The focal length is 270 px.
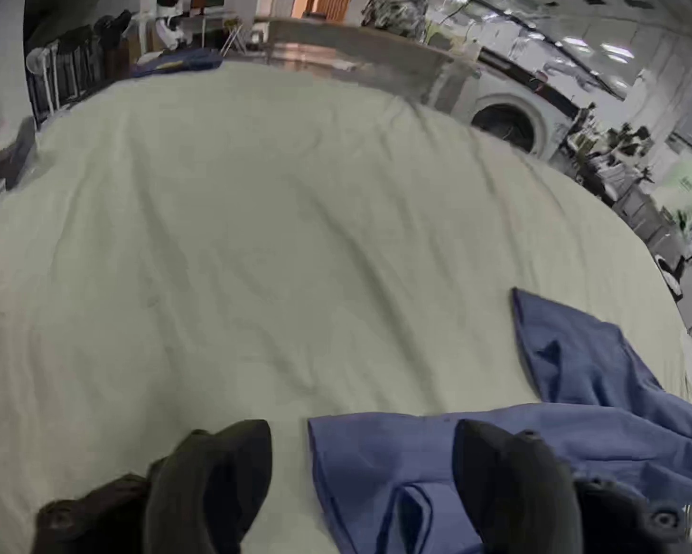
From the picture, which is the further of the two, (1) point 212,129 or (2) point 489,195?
(2) point 489,195

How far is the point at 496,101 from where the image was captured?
953 mm

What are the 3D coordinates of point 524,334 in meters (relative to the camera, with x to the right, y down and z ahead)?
(0.163, 0.050, 0.208)

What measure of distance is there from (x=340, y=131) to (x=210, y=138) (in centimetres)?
17.8

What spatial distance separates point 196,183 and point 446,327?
0.259 meters

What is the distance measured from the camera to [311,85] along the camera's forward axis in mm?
510

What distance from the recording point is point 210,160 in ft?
0.832

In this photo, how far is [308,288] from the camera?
18.9 centimetres

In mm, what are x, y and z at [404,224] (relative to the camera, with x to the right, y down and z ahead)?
(56, -51, 256)

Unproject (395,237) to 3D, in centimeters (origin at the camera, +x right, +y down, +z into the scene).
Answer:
(4.4, -3.6, 24.0)

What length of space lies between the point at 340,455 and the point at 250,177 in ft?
0.812

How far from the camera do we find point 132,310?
0.478 feet

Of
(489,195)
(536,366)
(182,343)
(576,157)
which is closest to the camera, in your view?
(182,343)

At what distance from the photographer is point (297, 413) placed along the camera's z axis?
139mm

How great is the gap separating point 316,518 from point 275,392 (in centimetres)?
7.7

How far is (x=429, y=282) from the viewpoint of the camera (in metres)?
0.218

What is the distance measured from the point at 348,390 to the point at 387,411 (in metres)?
0.028

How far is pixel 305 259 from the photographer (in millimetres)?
202

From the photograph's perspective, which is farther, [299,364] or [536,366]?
[536,366]

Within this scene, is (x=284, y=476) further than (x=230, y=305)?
No

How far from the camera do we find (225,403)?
132mm

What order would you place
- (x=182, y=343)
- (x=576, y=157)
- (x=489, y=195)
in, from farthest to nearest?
1. (x=576, y=157)
2. (x=489, y=195)
3. (x=182, y=343)

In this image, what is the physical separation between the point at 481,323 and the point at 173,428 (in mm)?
233
